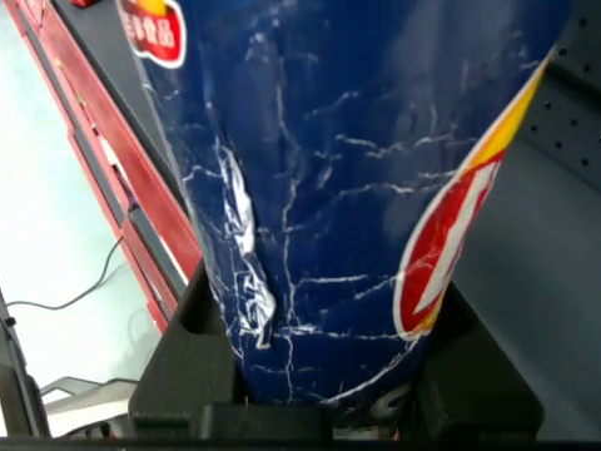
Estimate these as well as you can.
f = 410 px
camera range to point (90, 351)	39.7 in
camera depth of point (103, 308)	41.9 in
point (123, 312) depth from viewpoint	41.5 in
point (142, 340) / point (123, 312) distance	3.8 in
